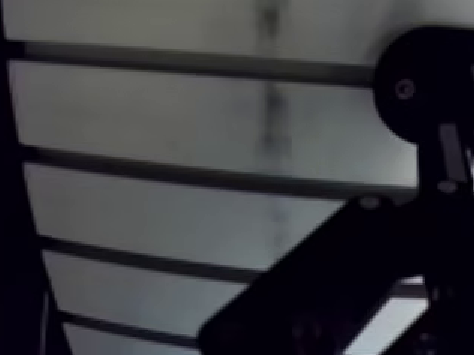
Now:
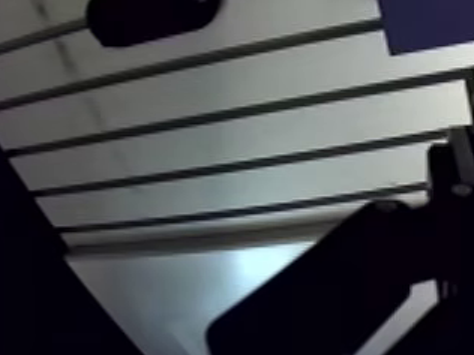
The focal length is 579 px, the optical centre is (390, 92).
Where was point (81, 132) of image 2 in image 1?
[225, 259]
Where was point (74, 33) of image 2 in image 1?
[317, 87]
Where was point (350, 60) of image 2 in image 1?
out of view
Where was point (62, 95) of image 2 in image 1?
[220, 186]
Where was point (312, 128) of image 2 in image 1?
out of view
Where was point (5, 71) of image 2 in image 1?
[116, 103]
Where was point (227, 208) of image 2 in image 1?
out of view
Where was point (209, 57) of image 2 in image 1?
out of view
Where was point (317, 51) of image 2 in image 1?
out of view
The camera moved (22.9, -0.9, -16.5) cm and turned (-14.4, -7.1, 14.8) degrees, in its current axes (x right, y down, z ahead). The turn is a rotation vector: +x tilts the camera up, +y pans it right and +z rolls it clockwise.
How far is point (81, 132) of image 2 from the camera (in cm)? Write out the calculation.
Same point in image 1: (225, 259)
Lens distortion: too large to triangulate
Estimated depth: about 43.2 cm
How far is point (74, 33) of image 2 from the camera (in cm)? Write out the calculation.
Same point in image 1: (317, 87)
Lens distortion: too large to triangulate
Estimated depth: about 38.3 cm
